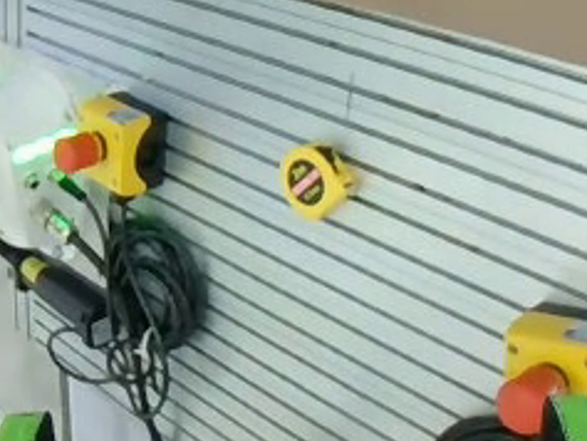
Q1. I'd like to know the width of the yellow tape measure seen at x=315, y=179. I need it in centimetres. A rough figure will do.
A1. Roughly 6cm.

